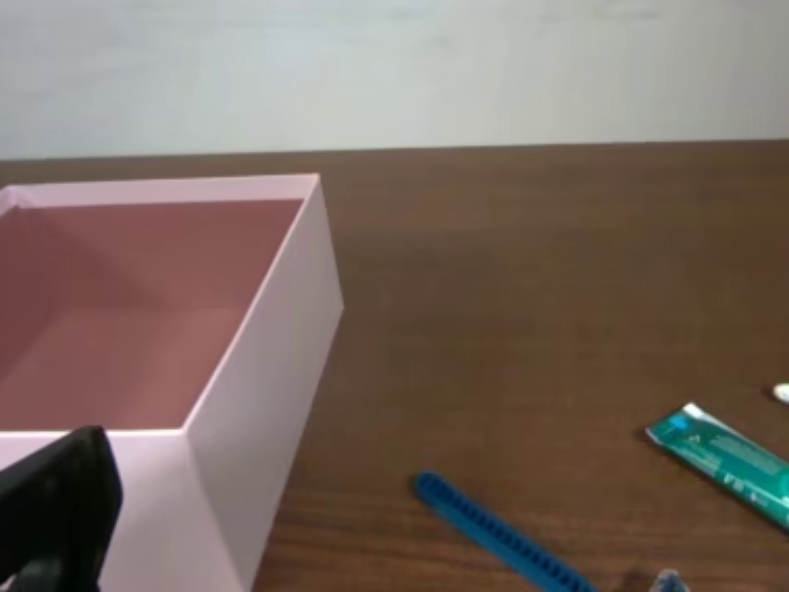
After the blue razor seen at 496,532 and the toothpaste tube seen at 727,459 trade places, the toothpaste tube seen at 727,459 ends up on which side of where it started in the image, right or left?
left

Picture this frame reflected across its vertical center line. On which side of the blue razor seen at 496,532, left or right, does the toothpaste tube seen at 727,459 land?
left

